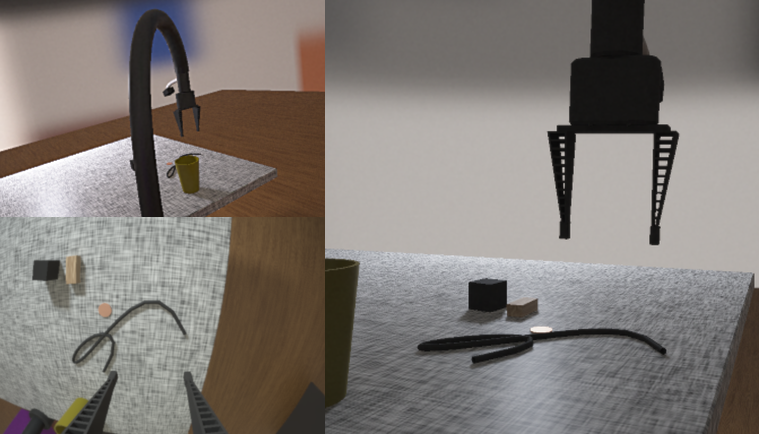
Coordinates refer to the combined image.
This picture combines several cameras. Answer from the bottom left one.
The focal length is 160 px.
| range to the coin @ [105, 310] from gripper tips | 0.141 m |
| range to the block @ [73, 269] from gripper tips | 0.201 m |
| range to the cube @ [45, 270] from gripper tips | 0.227 m |
